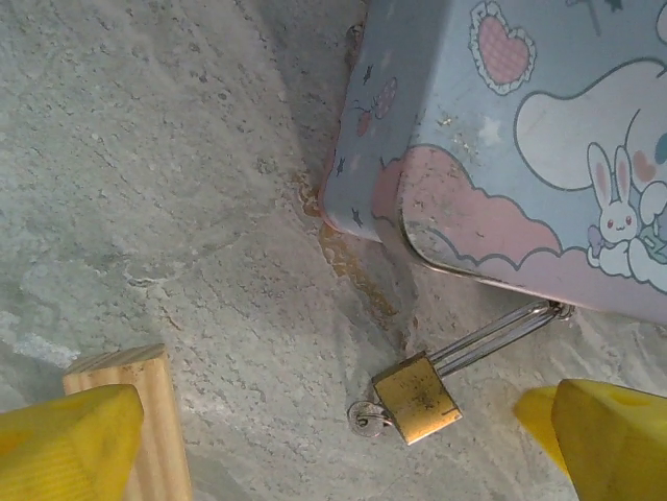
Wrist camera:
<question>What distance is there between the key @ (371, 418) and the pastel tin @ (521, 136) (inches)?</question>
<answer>5.1 inches</answer>
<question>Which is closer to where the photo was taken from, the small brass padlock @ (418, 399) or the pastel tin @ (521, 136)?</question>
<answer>the pastel tin</answer>
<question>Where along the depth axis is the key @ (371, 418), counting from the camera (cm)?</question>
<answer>17.2 centimetres</answer>
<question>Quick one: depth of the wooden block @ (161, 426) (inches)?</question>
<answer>5.3 inches</answer>
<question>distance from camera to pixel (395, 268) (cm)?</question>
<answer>16.7 centimetres</answer>
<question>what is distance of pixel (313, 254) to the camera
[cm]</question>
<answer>15.6 centimetres</answer>
